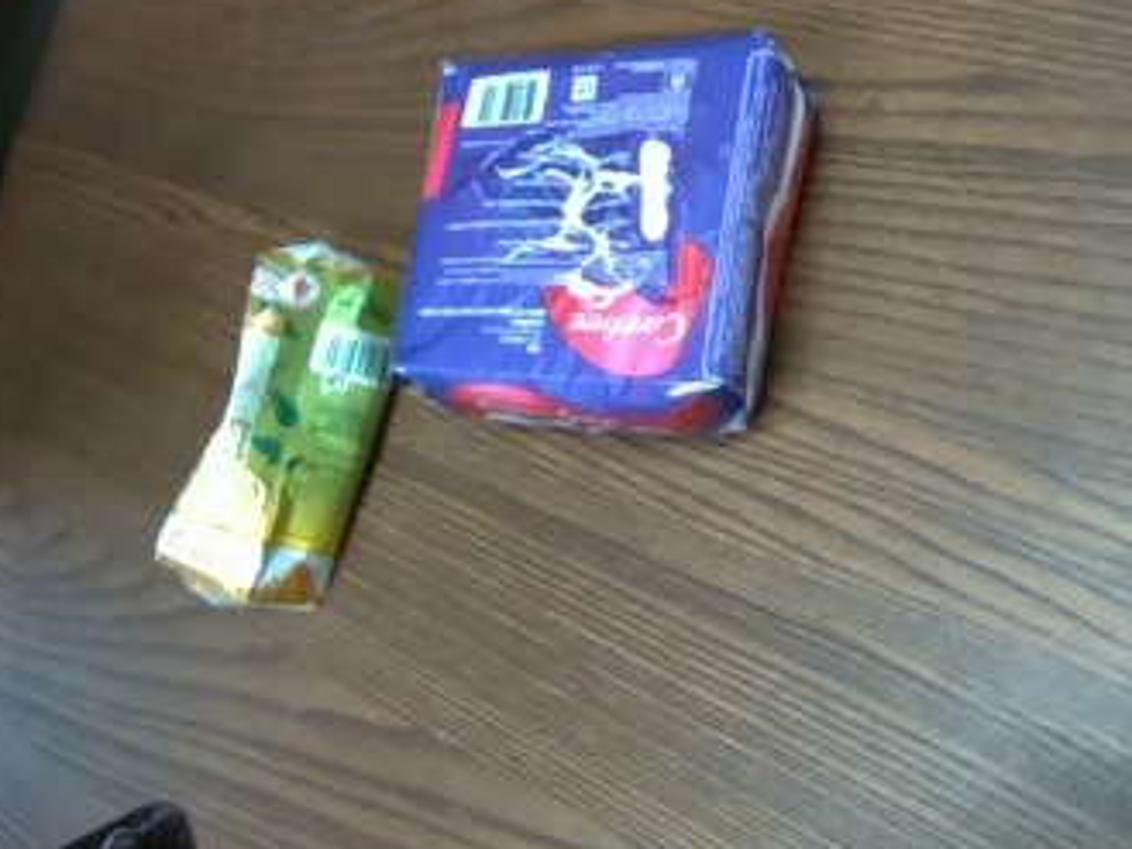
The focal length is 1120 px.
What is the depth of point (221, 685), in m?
0.45
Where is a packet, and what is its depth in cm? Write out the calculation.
Position in the image: (252, 531)
Opposite edges: (229, 604), (345, 255)
Size in pixels = √((345 - 229)² + (604 - 255)²) = 368 px
Real size ≈ 13.5 cm
Depth = focal length · real size / size in pixels = 1120 · 13.5 / 368 = 41.1 cm
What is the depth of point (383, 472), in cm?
43.5
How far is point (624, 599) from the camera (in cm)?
38.4
